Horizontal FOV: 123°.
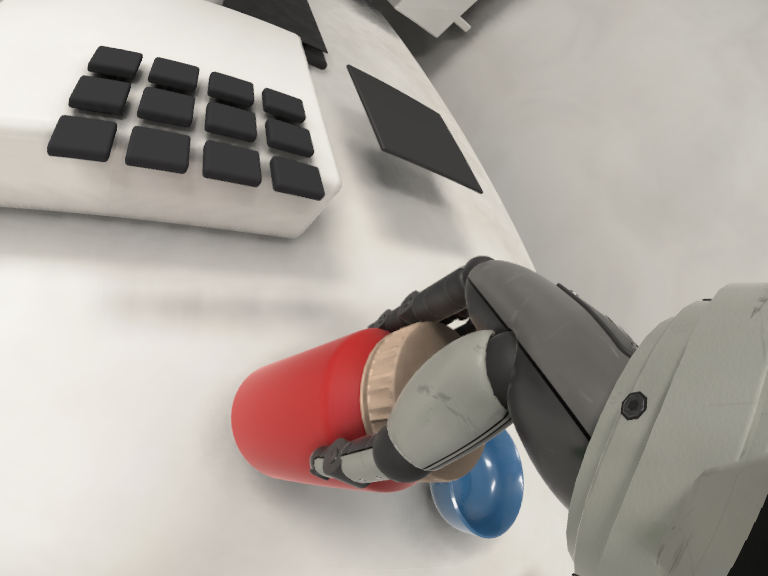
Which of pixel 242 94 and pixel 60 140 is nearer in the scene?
pixel 60 140

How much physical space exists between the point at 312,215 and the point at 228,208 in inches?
3.05

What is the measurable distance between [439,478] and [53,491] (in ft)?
0.736

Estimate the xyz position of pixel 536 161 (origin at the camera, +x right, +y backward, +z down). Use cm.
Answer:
(48.3, -101.5, -40.1)

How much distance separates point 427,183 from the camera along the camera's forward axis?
2.004 feet

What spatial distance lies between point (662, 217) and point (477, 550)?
89.7 cm

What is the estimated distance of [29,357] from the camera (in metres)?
0.147

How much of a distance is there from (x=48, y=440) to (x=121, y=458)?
52 mm

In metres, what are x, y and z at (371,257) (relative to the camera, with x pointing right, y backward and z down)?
(-0.015, -0.415, -0.035)

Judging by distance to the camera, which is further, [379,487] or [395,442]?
[379,487]

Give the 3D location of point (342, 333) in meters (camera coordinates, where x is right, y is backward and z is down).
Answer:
(-0.039, -0.335, 0.043)

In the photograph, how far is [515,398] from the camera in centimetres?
6.5

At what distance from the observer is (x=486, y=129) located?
115.2 cm

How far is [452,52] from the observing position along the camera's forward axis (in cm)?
126.3

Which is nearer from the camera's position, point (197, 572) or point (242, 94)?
point (197, 572)

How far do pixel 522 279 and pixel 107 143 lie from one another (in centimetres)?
21.3

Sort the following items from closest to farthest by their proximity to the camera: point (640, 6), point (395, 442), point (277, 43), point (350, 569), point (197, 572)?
point (395, 442) < point (197, 572) < point (350, 569) < point (277, 43) < point (640, 6)

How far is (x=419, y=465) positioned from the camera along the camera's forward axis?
0.082 metres

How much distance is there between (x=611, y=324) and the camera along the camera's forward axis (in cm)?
6.7

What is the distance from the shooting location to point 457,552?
0.287 metres

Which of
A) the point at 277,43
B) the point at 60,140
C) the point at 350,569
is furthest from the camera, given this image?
the point at 277,43

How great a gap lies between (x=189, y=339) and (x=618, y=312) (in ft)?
3.196

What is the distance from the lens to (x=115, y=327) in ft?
0.656
